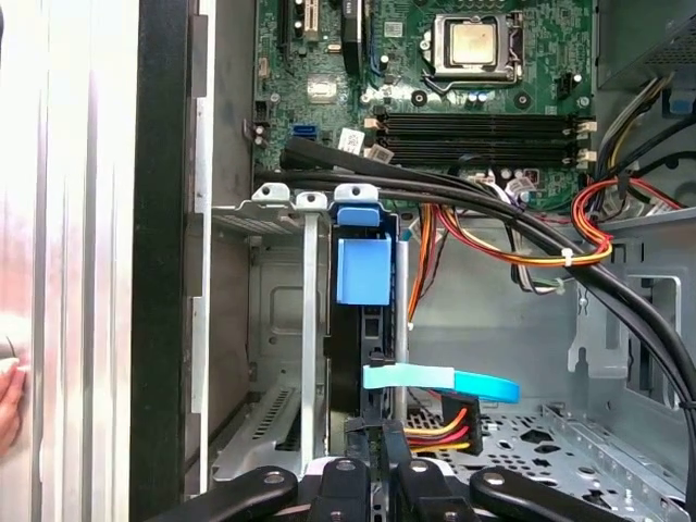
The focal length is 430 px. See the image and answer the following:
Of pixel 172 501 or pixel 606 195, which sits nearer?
pixel 172 501

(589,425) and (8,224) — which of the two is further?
(8,224)

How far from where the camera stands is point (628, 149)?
0.311 meters

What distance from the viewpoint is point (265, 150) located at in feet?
1.027

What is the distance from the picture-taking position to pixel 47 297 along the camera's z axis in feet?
1.092

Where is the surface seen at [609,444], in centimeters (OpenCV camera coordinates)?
(16.4, 11.1, 26.6)

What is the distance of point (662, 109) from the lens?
1.029 ft

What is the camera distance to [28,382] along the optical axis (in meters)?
0.333

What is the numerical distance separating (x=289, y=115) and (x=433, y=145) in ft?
0.348

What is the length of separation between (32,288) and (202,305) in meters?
0.257

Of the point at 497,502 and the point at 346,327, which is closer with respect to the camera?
the point at 497,502

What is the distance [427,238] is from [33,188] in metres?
0.310

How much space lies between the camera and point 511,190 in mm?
298

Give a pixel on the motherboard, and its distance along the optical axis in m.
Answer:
[435, 77], 0.308 m

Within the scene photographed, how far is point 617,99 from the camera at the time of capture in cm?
31.6

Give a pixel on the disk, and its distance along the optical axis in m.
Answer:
(363, 315), 0.175 m

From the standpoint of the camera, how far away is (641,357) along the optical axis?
0.305 meters

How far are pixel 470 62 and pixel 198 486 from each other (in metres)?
0.307

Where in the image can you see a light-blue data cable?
[439, 382]

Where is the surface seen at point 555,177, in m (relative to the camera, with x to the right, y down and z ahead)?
(0.150, -0.064, 0.309)
